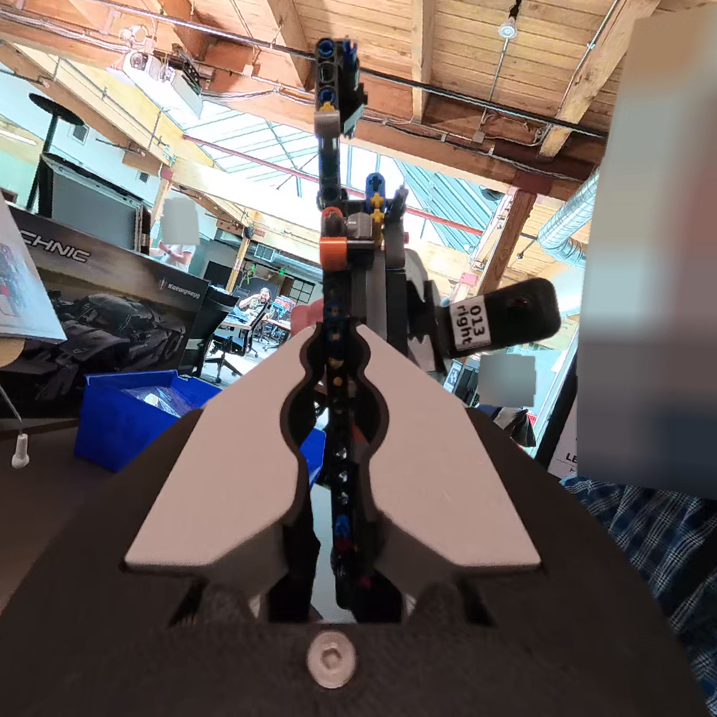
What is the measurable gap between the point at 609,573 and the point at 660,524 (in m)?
0.36

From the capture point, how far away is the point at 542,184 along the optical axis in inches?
156.81

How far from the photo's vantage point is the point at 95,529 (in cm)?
6.5

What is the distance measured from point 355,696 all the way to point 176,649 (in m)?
0.02

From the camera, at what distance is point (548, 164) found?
3.93 m

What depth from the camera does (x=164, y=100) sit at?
4202 mm

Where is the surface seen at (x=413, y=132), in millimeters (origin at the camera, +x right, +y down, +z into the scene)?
(499, -2187, 4167)

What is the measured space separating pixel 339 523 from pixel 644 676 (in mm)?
84

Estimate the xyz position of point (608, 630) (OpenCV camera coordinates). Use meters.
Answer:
(0.033, 0.036, 0.056)

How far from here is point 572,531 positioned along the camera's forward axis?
0.07m

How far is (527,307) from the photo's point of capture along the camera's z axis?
1.021ft

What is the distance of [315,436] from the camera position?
64.7cm

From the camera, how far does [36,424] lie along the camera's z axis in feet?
1.73

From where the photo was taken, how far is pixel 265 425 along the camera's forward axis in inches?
3.46

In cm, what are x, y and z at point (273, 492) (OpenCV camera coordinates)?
(-1.6, 2.4, 7.3)
